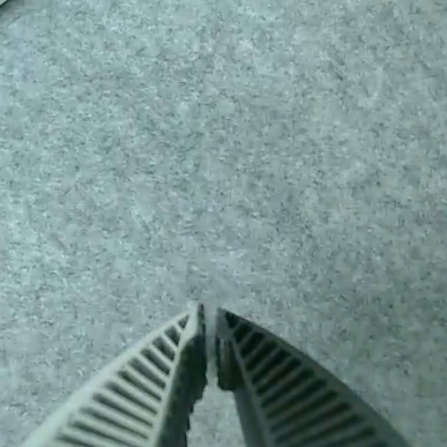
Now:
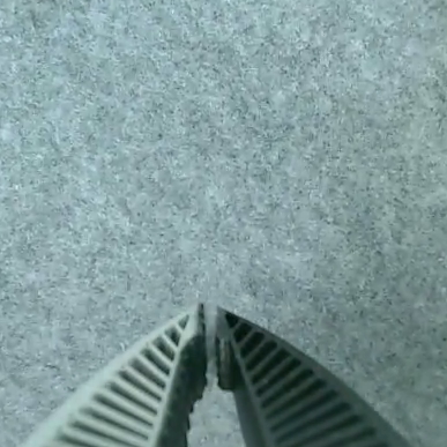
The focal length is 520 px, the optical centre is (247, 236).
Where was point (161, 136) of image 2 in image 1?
[78, 168]
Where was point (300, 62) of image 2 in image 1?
[196, 72]
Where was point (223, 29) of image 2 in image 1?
[116, 56]
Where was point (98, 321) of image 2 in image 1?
[53, 354]
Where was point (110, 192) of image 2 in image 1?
[40, 230]
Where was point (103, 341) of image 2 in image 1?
[61, 371]
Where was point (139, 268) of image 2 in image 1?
[82, 296]
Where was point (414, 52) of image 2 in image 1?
[302, 40]
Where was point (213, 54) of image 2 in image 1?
[111, 82]
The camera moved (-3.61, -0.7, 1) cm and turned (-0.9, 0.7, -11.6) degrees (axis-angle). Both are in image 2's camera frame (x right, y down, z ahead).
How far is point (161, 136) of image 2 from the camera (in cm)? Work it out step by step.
Match in image 1: (78, 168)
Lens distortion: small
Without the rotation = (78, 168) rotated by (0.9, -0.7, 11.6) degrees = (89, 126)
Shift in x = 89 - 161 = -72 px
Pixels from centre = 89 - 247 = -158 px
Depth = (focal length * move right - pixels from centre * move ahead) / shift = (520 * (-3.61) - (-158) * 1) / (-72) = (-1877.2 - (-158)) / (-72) = -1719.2 / (-72) = 23.9 cm
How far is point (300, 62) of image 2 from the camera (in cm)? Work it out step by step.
Match in image 1: (196, 72)
Lens distortion: small
Without the rotation = (196, 72) rotated by (0.9, -0.7, 11.6) degrees = (224, 55)
Shift in x = 224 - 300 = -76 px
Pixels from centre = 224 - 247 = -23 px
Depth = (focal length * move right - pixels from centre * move ahead) / shift = (520 * (-3.61) - (-23) * 1) / (-76) = (-1877.2 - (-23)) / (-76) = -1854.2 / (-76) = 24.4 cm
